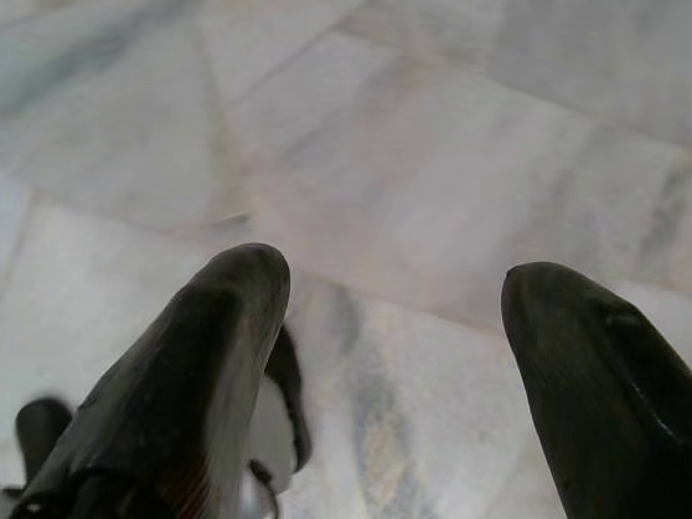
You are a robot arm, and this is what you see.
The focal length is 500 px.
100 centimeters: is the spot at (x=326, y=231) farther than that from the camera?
No.
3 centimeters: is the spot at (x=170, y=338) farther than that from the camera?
Yes.
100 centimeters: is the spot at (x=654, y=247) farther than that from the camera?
No.
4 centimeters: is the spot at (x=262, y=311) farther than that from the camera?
Yes.
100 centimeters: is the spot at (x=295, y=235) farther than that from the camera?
No.
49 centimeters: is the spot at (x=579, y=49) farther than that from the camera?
Yes.
